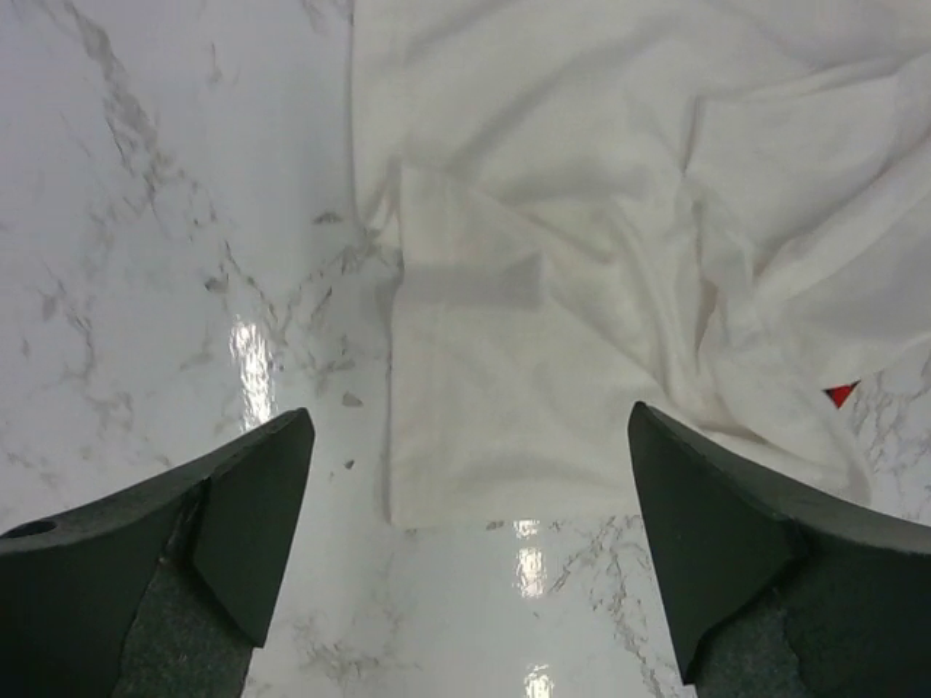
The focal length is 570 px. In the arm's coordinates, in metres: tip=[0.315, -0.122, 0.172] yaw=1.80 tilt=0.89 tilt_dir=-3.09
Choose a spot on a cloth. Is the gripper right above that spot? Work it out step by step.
Cloth: at (658, 202)
Going straight down, the gripper lands at: (410, 385)
Gap right in the image ≈ 0.137 m
Gap up in the image ≈ 0.099 m
Image right, in the arm's axes = (cos(yaw), sin(yaw)) = (cos(1.80), sin(1.80)) = (-0.227, 0.974)
Image up, in the arm's axes = (-sin(yaw), cos(yaw)) = (-0.974, -0.227)
Move = gap right × image right + gap up × image up = 0.137 × (-0.227, 0.974) + 0.099 × (-0.974, -0.227) = (-0.128, 0.111) m
Target = tip + move = (0.315, -0.122) + (-0.128, 0.111) = (0.187, -0.011) m
Distance to move = √((-0.128)² + 0.111²) = 0.169 m
Lined up (within 0.02 m)? 0.169 ≥ 0.02, so no
